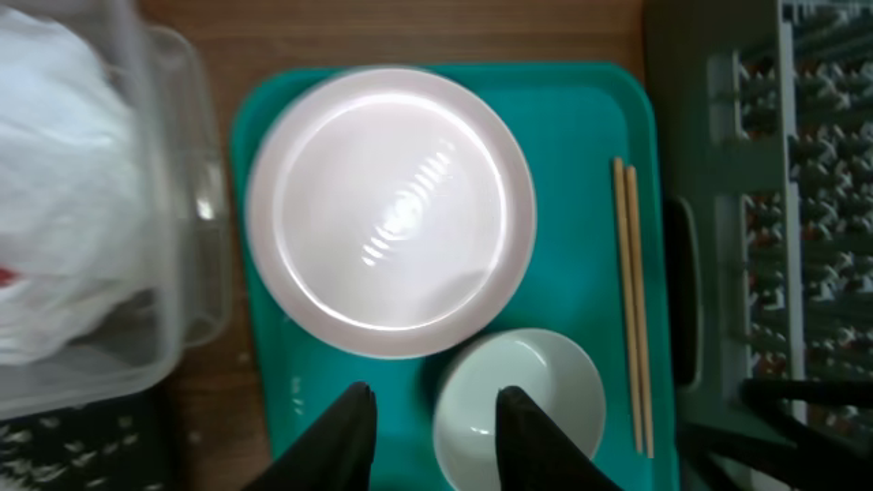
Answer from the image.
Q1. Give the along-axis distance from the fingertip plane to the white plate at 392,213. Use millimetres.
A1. The white plate at 392,213 is 206 millimetres ahead.

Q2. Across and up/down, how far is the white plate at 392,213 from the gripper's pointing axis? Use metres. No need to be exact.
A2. It's 0.03 metres left and 0.04 metres down.

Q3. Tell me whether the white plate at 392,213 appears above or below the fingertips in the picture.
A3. The white plate at 392,213 appears above the fingertips in the picture.

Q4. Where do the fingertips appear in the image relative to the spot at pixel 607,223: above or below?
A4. In the image, the fingertips are below the spot at pixel 607,223.

